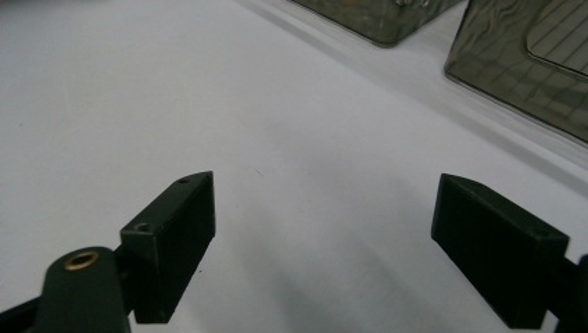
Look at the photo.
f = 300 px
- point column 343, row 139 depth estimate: 16 cm
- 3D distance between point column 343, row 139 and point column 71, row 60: 22 cm
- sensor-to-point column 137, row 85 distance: 20 cm
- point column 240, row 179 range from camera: 15 cm
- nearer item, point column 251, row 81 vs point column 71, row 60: point column 251, row 81
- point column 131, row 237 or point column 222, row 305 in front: point column 131, row 237
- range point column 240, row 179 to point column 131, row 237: 9 cm
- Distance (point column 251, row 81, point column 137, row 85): 8 cm
